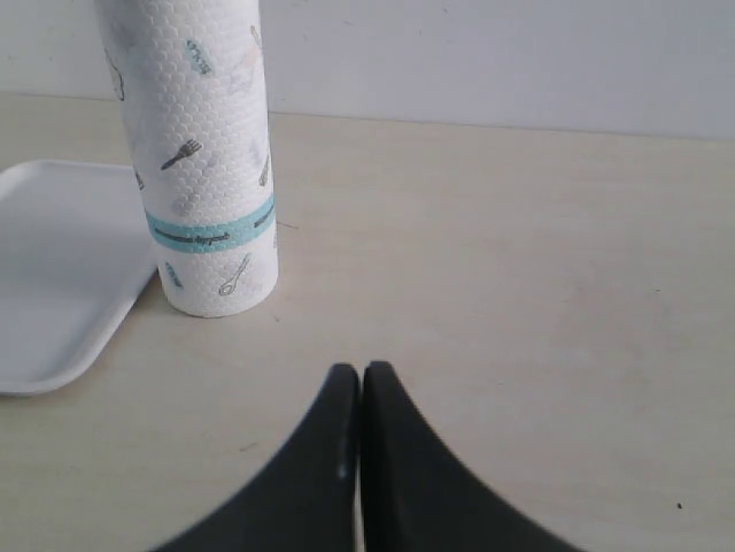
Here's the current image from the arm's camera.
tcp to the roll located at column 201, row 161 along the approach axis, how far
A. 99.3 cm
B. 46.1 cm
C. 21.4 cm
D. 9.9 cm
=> C.
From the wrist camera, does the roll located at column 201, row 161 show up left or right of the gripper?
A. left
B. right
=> A.
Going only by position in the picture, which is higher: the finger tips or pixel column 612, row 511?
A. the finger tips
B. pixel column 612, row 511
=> A.
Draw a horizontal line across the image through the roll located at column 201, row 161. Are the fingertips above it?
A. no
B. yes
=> A.
